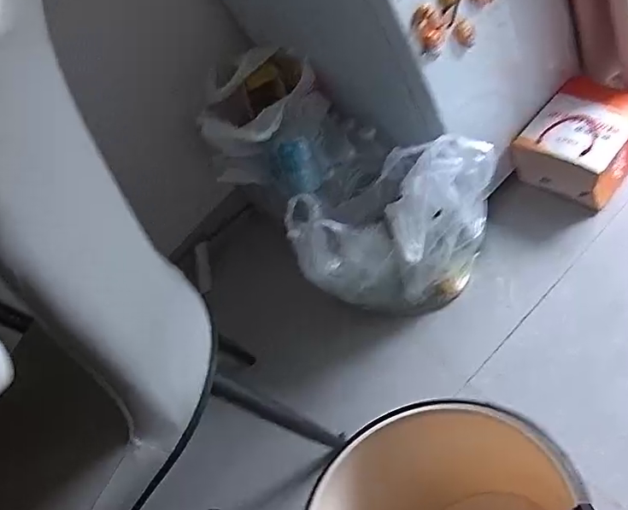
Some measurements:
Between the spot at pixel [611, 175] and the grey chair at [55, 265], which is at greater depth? spot at pixel [611, 175]
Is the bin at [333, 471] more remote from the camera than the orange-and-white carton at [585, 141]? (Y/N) N
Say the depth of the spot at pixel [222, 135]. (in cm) 95.9
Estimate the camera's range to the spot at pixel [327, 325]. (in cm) 105.4
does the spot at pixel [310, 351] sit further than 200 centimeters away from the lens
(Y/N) N
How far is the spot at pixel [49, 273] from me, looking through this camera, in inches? 15.9
